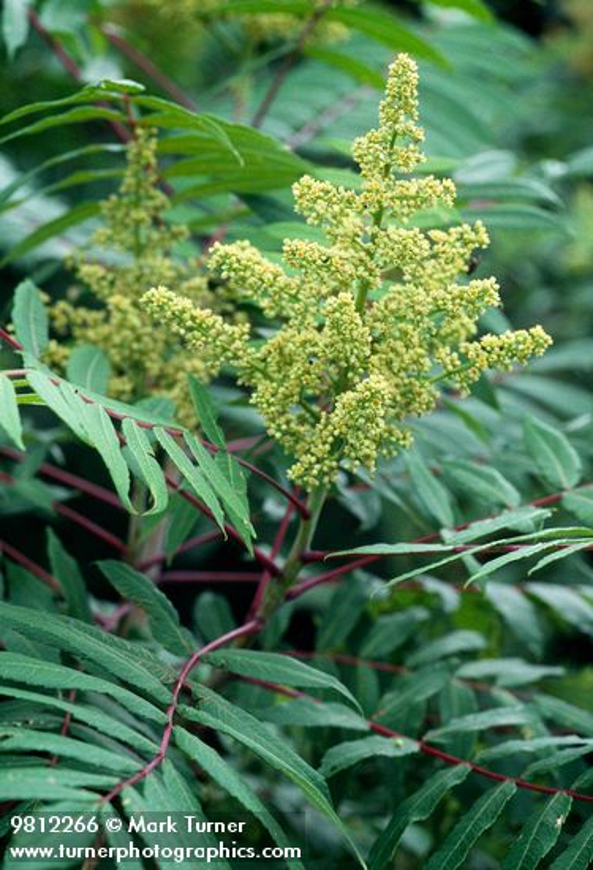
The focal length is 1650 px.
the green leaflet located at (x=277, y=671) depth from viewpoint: 27 in
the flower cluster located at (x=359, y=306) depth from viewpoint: 26 in
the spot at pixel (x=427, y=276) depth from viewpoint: 26 in
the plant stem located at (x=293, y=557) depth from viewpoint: 28 in
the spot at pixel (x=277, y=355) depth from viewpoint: 26 in
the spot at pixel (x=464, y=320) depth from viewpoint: 26 in
